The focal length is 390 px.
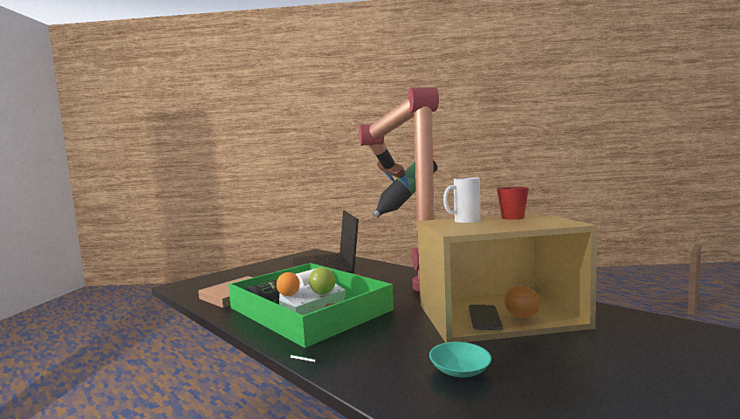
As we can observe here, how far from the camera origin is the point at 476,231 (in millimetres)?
884

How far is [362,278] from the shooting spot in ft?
3.836

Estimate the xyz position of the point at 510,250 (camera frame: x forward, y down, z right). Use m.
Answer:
(1.127, 0.118, 0.408)

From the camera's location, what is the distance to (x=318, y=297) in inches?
43.97

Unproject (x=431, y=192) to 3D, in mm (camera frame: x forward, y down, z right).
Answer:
(1192, -52, 190)

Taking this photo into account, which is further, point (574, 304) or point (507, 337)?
point (574, 304)

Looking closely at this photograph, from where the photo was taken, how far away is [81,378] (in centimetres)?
208.1

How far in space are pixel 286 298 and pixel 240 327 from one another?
0.143 metres

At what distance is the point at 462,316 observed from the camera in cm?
98.9

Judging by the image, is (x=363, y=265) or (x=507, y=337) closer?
(x=507, y=337)

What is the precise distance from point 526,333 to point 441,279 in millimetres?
236

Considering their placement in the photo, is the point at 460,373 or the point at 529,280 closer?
the point at 460,373

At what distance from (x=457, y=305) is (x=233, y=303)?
0.660m

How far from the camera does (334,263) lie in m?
1.608

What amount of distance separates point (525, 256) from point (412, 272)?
0.447m

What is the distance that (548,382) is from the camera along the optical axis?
705mm

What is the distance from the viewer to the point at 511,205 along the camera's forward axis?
3.336 ft
